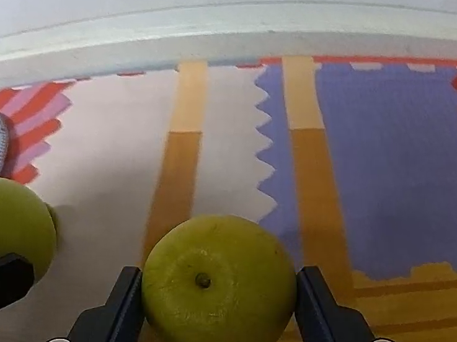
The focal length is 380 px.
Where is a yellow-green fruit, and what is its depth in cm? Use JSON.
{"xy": [219, 289], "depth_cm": 10.2}
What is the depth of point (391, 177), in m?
0.230
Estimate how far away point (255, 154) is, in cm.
25.5
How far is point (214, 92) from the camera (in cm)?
30.3
